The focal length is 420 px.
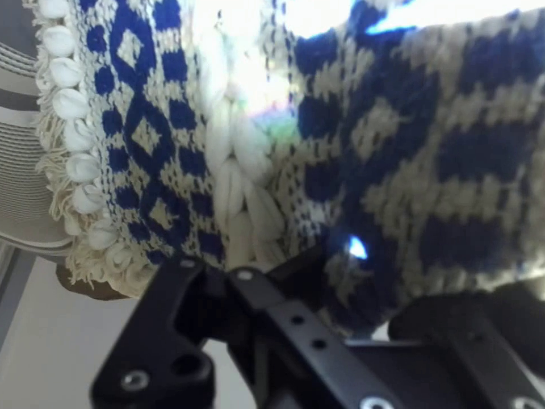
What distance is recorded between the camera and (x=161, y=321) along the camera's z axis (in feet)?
0.323

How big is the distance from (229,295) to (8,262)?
251.0cm

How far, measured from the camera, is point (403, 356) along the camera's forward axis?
0.091 meters

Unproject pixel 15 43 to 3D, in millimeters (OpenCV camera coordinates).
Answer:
(-227, -142, 367)

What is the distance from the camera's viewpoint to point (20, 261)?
7.200 feet

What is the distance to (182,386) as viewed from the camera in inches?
3.30

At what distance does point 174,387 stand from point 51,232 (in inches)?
24.31

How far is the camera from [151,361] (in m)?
0.087

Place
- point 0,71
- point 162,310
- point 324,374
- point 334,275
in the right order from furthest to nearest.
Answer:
1. point 0,71
2. point 334,275
3. point 162,310
4. point 324,374

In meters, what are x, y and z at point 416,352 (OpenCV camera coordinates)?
(0.032, 0.033, 0.093)

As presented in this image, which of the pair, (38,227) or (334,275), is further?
(38,227)

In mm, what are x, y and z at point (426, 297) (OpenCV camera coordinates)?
(38, 23, 103)

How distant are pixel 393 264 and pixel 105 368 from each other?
7.4 cm

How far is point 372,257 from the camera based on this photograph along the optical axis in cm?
11.5

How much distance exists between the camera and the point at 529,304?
0.107 metres

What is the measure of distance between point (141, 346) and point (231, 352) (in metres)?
0.021

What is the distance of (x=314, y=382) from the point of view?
8.1 centimetres

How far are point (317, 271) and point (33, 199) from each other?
50.3 cm

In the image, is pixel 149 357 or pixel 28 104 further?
pixel 28 104

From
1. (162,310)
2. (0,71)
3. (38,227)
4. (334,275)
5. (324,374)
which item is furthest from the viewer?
(38,227)

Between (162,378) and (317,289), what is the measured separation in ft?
0.139

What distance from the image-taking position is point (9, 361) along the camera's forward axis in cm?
204.6
